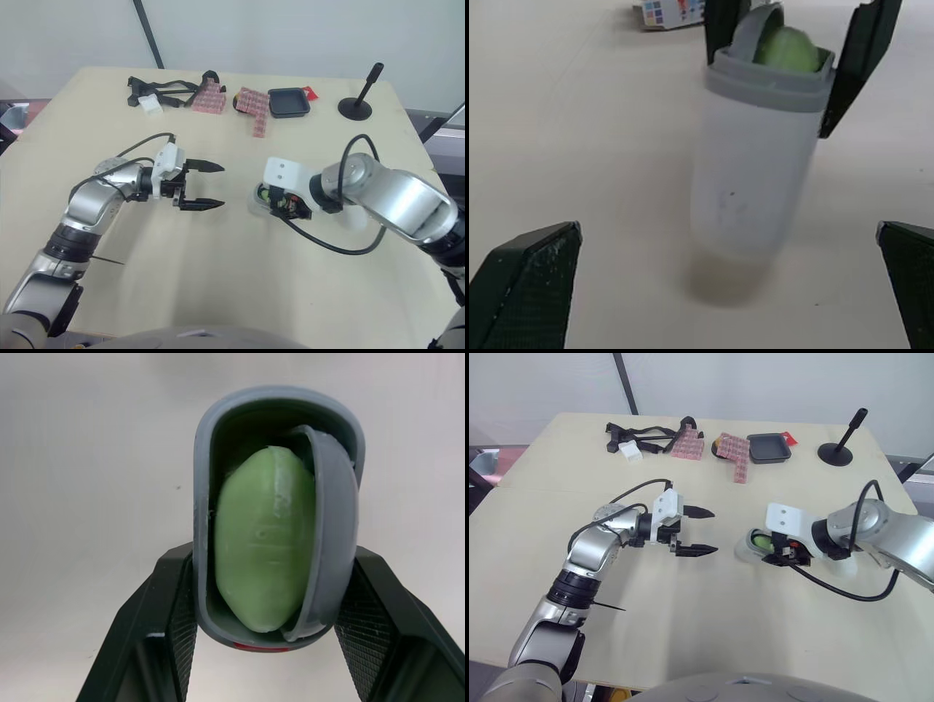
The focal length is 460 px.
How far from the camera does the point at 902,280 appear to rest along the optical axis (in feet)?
0.301

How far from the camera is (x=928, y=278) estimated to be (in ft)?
0.269

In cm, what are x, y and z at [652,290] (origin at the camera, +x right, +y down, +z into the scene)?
(-2.2, 5.2, 20.5)

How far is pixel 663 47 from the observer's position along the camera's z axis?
1.325ft

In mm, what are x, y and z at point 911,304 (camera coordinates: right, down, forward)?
(41, 25, 88)

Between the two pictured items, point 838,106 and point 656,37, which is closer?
point 838,106

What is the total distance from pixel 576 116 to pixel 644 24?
0.521 ft

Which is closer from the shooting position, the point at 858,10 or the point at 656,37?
the point at 858,10

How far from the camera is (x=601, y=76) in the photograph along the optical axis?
0.365 meters

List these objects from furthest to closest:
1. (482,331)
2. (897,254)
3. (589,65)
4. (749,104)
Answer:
(589,65)
(749,104)
(897,254)
(482,331)

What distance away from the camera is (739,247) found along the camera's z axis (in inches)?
7.17

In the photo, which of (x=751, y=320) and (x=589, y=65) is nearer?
(x=751, y=320)

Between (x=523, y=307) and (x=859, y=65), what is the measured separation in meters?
0.155

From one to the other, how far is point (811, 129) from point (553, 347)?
0.396ft

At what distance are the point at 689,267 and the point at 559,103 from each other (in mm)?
180

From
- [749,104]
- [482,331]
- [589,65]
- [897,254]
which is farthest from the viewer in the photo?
[589,65]

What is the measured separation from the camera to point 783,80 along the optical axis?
0.160 meters

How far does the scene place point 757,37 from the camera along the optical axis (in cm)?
16.8

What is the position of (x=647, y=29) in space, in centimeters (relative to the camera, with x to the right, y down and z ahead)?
(-5.0, -13.1, 43.0)

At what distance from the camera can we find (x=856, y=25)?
180 millimetres

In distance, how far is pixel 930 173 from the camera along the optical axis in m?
0.272

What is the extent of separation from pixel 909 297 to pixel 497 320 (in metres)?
0.074

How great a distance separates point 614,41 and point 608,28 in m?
0.030
